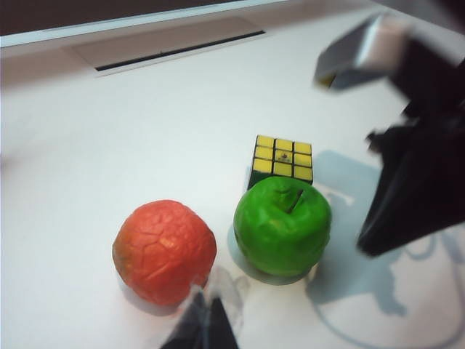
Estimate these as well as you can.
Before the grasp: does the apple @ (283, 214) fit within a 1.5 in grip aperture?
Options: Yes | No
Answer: No
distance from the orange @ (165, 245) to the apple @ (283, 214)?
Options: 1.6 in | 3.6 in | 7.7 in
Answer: 3.6 in
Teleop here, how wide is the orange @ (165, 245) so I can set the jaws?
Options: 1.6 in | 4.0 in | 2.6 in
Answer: 2.6 in
